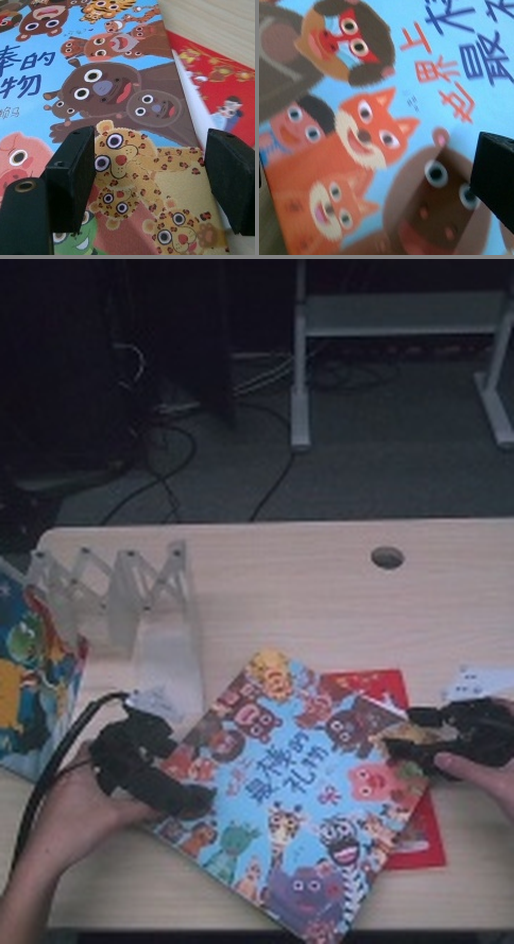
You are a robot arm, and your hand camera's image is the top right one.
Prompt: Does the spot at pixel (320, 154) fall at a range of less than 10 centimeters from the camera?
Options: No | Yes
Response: Yes

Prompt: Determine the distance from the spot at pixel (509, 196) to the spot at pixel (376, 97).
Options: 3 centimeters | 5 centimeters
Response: 5 centimeters

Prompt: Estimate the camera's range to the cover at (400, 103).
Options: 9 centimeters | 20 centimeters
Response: 9 centimeters

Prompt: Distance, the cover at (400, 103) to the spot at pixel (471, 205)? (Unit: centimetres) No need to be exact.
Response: 4 centimeters.

